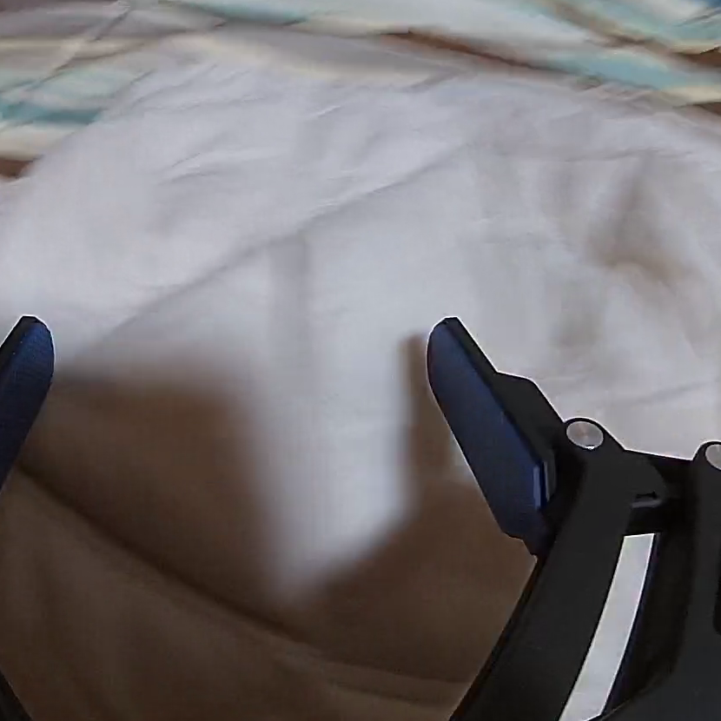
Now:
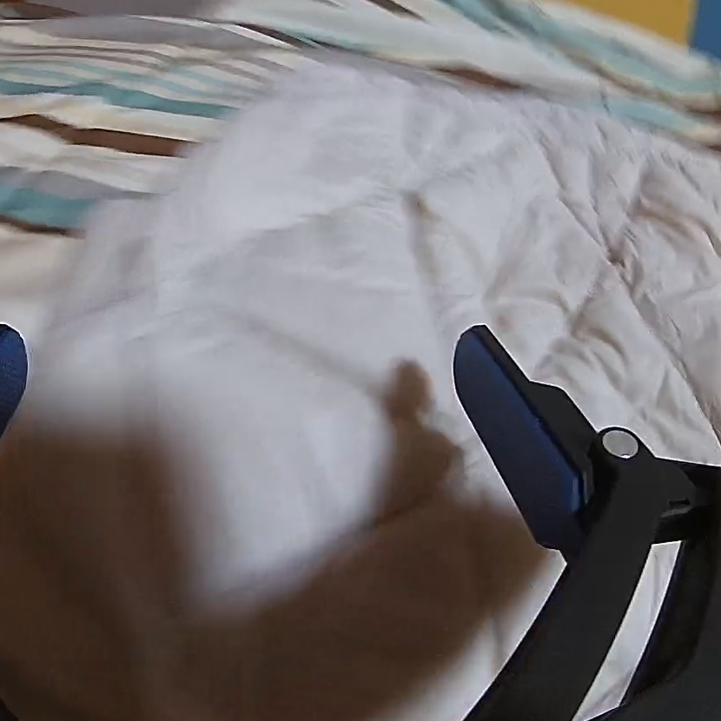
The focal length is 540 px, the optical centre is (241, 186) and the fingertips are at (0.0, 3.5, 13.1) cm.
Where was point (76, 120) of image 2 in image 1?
out of view
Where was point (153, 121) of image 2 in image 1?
[29, 138]
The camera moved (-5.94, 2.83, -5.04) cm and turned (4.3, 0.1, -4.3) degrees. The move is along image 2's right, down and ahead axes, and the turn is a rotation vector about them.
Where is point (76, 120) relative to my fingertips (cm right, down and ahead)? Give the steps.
Same point in image 1: out of view, so can't triangulate
Depth by eye ≈ 36.1 cm
Right of the camera ≈ -11.5 cm
Down from the camera ≈ -4.6 cm
Offset = (right, down, depth) − fingertips = (-11.5, -4.6, 36.1) − (0.0, 3.5, 13.1) = (-11.5, -8.1, 23.0) cm
Is that point where the fingertips would close? no
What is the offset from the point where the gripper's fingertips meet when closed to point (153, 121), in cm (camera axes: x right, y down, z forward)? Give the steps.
Same point in image 1: (29, 138)
Lens distortion: small
Without the rotation = (29, 138) rotated by (-4.3, -0.1, 4.3) degrees = (32, 163)
Shift in x = 32 − 153 = -121 px
Pixels from centre = 32 − 241 = -209 px
Depth = (focal length × move right − pixels from centre × move ahead) ÷ shift = (540 × (-5.94) − (-209) × (-5.04)) ÷ (-121) = (-3207.6 − 1053.36) ÷ (-121) = -4260.96 ÷ (-121) = 35.2 cm
Right of the camera ≈ -5.9 cm
Down from the camera ≈ -4.4 cm
Offset = (right, down, depth) − fingertips = (-5.9, -4.4, 35.2) − (0.0, 3.5, 13.1) = (-5.9, -7.9, 22.1) cm
Is that point where the fingertips would close? no
